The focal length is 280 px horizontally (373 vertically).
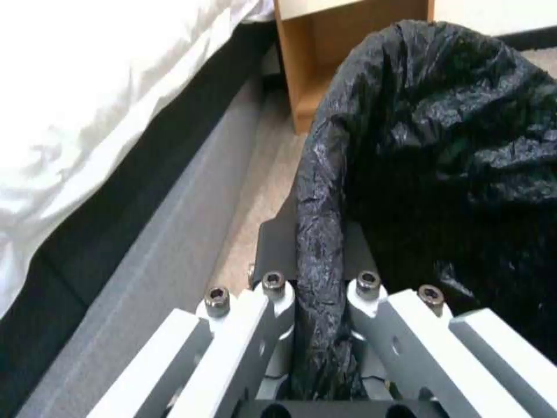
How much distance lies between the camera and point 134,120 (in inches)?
16.28

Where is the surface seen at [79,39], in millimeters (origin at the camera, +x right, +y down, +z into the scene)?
(-238, -154, 337)

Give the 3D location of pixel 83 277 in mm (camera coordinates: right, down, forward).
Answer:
(-277, 70, 398)

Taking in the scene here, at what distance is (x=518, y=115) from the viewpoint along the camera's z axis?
151 millimetres

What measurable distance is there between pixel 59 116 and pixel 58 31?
73mm

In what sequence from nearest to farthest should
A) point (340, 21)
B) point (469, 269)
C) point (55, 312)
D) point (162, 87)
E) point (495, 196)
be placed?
point (495, 196), point (469, 269), point (55, 312), point (162, 87), point (340, 21)

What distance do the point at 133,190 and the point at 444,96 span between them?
45.7cm

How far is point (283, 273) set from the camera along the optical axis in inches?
4.04

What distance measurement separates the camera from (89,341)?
0.390 m

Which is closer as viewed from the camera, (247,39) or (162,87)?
(162,87)

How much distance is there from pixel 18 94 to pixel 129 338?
289 millimetres

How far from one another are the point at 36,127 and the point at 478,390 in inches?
15.42

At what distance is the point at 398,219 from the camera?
182 millimetres

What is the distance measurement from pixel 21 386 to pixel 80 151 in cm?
21.9

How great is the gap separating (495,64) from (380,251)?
0.325 feet

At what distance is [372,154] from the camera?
0.512ft

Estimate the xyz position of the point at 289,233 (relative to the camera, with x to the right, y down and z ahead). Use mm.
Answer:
(4, 7, 120)

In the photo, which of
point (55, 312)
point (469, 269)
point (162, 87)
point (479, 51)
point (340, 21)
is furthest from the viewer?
point (340, 21)

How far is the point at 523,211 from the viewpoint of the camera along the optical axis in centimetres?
16.5

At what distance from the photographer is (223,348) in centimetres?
7.3

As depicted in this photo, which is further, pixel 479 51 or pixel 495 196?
pixel 495 196

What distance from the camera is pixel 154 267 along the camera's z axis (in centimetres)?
49.2
